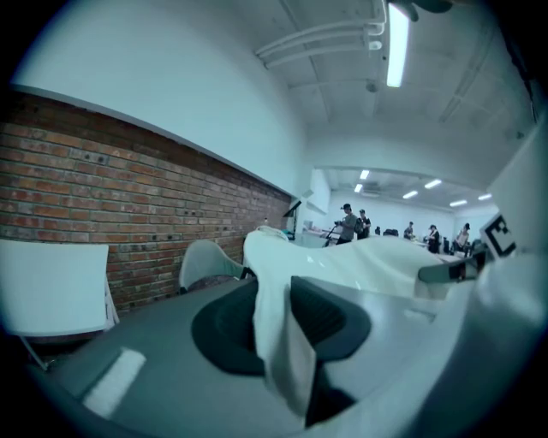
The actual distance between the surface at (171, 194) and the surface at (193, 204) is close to 18 cm.
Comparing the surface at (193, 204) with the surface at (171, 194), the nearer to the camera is the surface at (171, 194).
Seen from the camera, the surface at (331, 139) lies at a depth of 223 cm.
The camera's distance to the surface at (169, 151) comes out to 64 cm.
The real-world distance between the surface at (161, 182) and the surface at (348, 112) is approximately 320 cm.
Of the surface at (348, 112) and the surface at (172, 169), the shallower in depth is the surface at (172, 169).
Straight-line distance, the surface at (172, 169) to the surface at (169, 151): 12 cm.
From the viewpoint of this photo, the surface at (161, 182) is 64 cm away.
